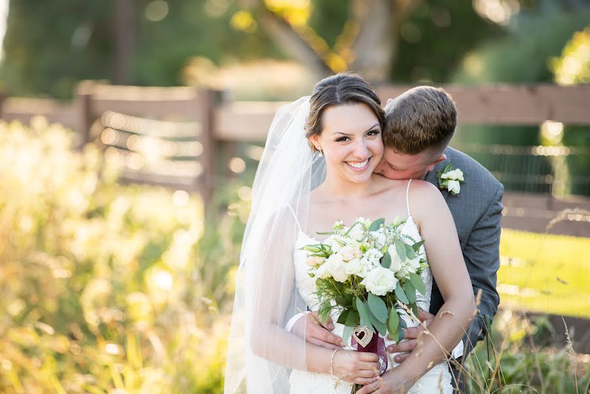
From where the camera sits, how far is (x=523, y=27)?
15461mm

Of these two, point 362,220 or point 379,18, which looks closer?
point 362,220

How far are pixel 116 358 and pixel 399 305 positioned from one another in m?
2.44

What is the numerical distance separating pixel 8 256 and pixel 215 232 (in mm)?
1785

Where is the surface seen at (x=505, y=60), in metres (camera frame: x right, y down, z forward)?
(4.04, -2.63, 12.99)

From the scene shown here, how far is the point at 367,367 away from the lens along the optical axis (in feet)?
8.82

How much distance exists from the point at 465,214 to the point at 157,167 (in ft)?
20.5

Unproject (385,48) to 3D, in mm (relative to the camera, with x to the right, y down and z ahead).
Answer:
(1644, -2697, 12328)

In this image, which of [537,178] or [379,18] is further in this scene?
[379,18]

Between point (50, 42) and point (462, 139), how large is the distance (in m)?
23.0

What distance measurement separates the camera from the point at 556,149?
16.9 ft

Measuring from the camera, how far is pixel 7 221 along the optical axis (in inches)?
216

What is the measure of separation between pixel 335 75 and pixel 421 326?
3.75 feet

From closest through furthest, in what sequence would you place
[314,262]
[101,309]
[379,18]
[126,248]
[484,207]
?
[314,262]
[484,207]
[101,309]
[126,248]
[379,18]

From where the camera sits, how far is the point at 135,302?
4.76 metres

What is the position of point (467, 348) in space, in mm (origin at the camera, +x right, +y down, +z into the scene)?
(780, 683, 3053)

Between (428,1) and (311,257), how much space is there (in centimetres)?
1851

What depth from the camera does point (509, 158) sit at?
29.1ft

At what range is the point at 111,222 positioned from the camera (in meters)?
5.98

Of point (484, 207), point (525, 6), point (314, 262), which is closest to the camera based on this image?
point (314, 262)

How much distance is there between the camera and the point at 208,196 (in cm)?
702

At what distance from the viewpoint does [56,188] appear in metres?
6.06

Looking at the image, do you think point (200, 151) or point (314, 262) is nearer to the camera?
point (314, 262)
